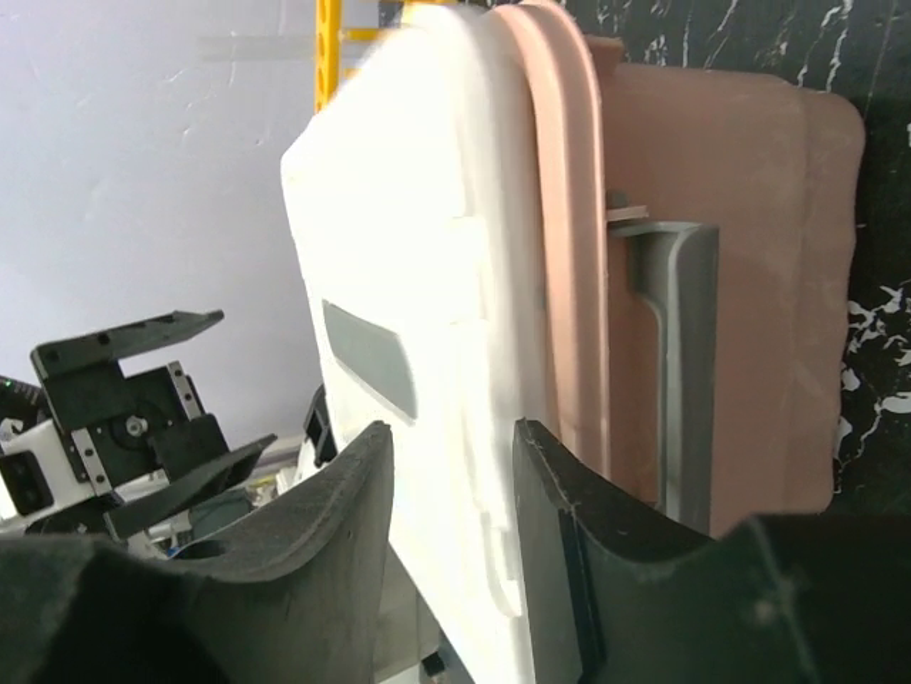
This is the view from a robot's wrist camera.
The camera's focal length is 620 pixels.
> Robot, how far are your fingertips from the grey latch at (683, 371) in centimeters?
5.6
